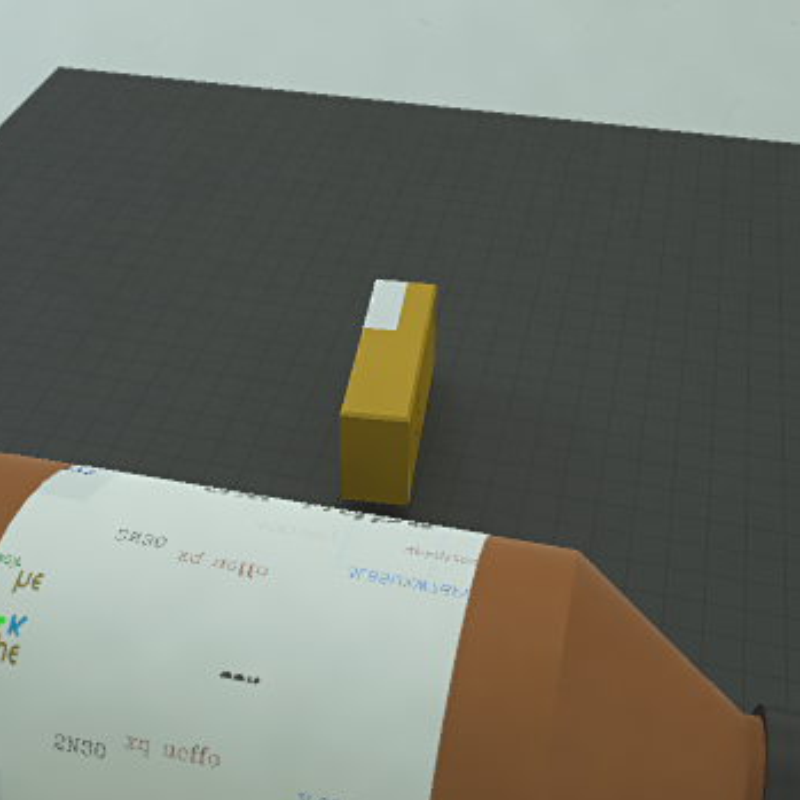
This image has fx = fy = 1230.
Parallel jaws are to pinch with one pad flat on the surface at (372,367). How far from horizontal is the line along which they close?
around 90°
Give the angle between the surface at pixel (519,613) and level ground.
around 1°
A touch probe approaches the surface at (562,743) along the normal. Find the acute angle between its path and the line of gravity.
around 45°
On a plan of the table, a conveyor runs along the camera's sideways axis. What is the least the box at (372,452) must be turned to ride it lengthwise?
around 82°
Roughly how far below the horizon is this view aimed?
around 40°
